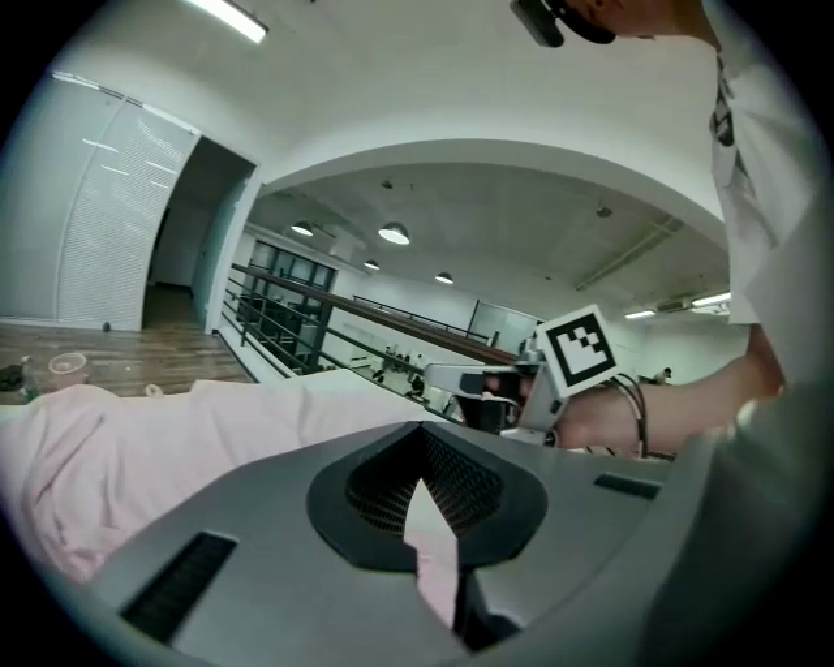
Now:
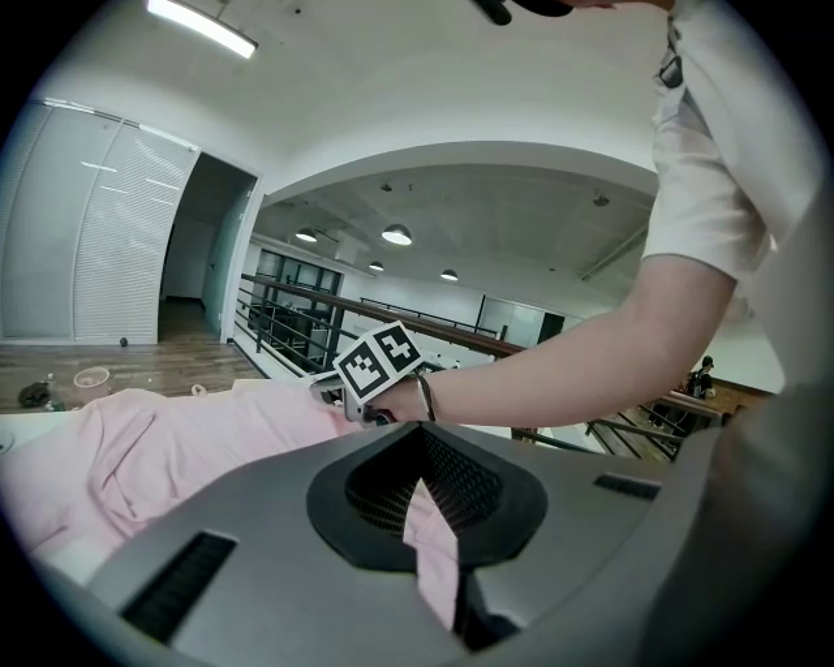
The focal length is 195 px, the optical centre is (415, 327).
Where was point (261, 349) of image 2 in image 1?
[245, 343]
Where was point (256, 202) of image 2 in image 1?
[252, 191]
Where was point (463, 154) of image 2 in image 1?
[468, 151]
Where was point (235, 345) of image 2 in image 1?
[219, 337]
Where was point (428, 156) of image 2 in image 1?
[431, 151]
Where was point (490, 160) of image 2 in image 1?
[496, 160]
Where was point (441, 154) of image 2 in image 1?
[445, 150]
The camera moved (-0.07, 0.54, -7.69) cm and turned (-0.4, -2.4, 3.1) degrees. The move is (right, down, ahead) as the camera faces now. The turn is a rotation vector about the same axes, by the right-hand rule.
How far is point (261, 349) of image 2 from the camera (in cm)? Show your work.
Same point in image 1: (245, 343)
Lens distortion: too large to triangulate
Depth: about 205.5 cm
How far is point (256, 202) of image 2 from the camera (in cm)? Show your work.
Same point in image 1: (252, 191)
Lens distortion: too large to triangulate
Depth: about 189.3 cm
